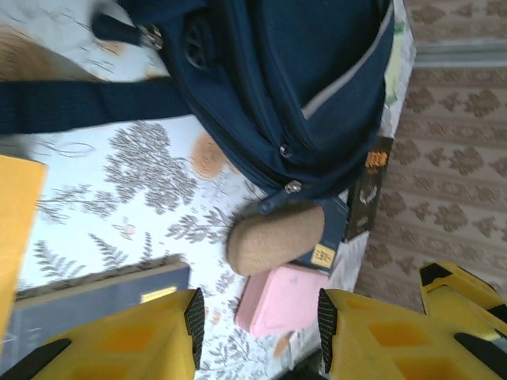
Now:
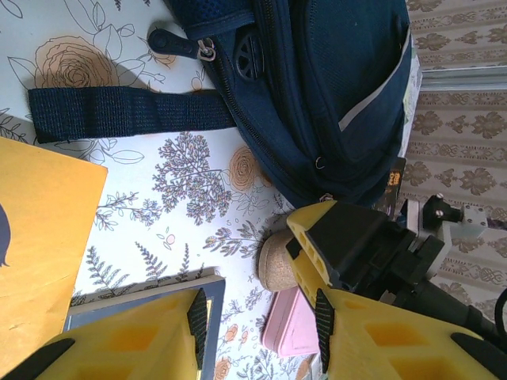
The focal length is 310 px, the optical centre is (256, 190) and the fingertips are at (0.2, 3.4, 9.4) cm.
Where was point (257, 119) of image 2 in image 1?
[214, 107]
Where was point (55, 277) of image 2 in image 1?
out of view
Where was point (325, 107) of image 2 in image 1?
[286, 93]
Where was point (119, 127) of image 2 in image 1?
[58, 122]
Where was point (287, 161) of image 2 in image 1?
[249, 149]
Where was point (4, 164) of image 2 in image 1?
out of view
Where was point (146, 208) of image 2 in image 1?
[99, 200]
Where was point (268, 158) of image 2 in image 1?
[228, 147]
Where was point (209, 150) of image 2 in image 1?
[169, 139]
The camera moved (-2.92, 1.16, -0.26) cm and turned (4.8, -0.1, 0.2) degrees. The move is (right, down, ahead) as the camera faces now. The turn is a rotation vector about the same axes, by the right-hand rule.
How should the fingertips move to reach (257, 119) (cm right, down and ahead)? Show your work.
Same point in image 1: (214, 107)
Lens distortion: small
With the camera's turn undone = (214, 107) rotated by (-4.8, 0.1, -0.2) degrees = (215, 134)
Disparity in x = 215 − 257 = -42 px
Pixels from centre = 215 − 256 = -41 px
Depth = (focal length × move right − pixels from centre × move ahead) / disparity = (310 × (-2.92) − (-41) × (-0.26)) / (-42) = (-905.2 − 10.66) / (-42) = -915.86 / (-42) = 21.8 cm
Right of the camera = (x − centre x) × depth / focal length = (257 − 256) × 21.8 / 310 = 0.1 cm
Down from the camera = (y − centre y) × depth / focal length = (119 − 190) × 21.8 / 310 = -5.0 cm
From the fingertips = (right, down, depth) − fingertips = (0.1, -5.0, 21.8) − (0.2, 3.4, 9.4) = (-0.1, -8.4, 12.4) cm
Between the fingers? no
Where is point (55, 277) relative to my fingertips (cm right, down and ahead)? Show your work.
Same point in image 1: out of view, so can't triangulate
Estimated depth ≈ 14.7 cm
Right of the camera ≈ -9.7 cm
Down from the camera ≈ 4.2 cm
From the fingertips = (right, down, depth) − fingertips = (-9.7, 4.2, 14.7) − (0.2, 3.4, 9.4) = (-9.9, 0.8, 5.3) cm
Between the fingers? no
